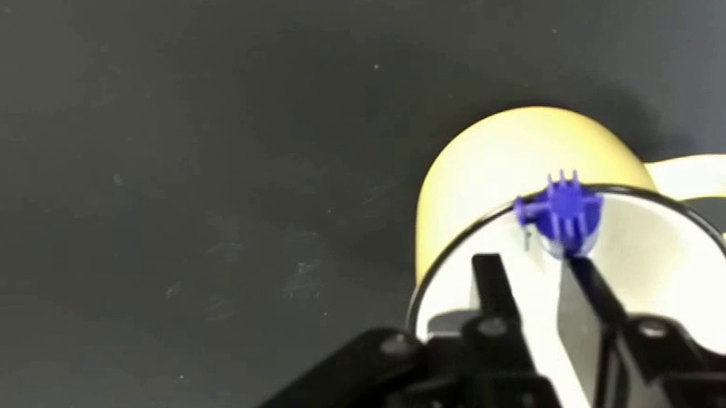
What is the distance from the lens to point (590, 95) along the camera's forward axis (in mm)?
245

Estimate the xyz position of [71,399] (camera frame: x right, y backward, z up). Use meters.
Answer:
(-0.133, -0.322, -0.090)

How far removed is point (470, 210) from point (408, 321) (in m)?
0.035

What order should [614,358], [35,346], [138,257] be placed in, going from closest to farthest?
[614,358]
[138,257]
[35,346]

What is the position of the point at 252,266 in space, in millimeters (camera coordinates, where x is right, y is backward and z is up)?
(-45, -285, -26)

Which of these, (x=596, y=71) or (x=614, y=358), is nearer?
(x=614, y=358)

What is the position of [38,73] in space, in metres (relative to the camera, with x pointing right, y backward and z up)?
(-0.115, -0.253, 0.046)

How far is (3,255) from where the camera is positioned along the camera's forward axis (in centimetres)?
28.8

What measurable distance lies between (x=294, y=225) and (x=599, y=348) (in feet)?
0.527

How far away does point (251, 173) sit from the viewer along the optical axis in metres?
0.266

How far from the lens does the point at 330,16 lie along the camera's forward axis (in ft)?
0.781

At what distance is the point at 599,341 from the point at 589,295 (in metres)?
0.013

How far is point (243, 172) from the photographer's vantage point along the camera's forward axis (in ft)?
0.874

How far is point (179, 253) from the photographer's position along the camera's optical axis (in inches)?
11.19

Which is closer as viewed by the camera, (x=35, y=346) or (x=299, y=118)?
(x=299, y=118)

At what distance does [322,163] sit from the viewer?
10.34 inches

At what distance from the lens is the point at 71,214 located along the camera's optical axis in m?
0.278

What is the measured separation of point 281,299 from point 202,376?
5.8cm

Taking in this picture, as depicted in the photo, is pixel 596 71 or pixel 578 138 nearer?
pixel 578 138

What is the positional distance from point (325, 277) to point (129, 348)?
0.095m

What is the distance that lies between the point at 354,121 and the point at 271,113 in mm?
30

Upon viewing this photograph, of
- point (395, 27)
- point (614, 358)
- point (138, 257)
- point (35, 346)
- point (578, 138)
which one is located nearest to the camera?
point (614, 358)

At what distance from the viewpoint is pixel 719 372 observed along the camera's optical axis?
10.5cm
